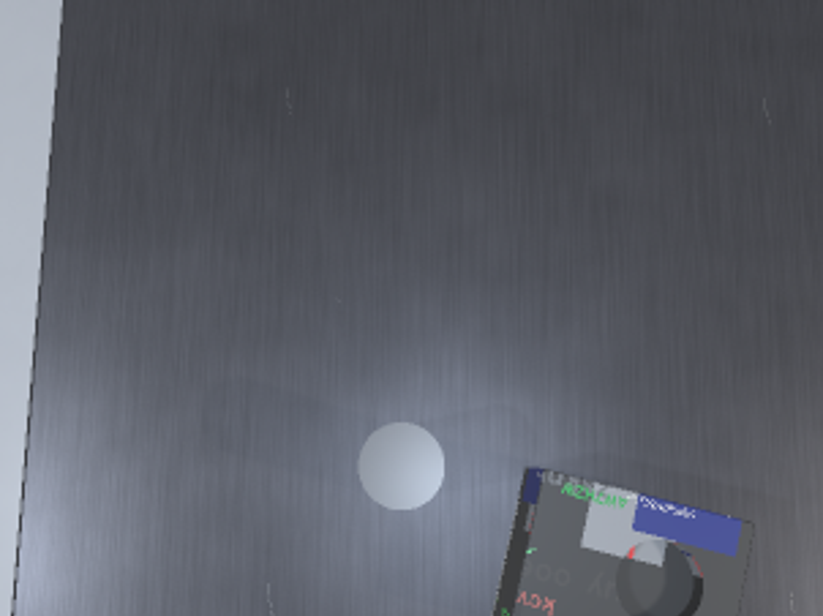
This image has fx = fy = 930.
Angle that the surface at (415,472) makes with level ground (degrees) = 0
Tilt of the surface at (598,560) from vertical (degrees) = 90
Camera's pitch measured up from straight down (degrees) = 9
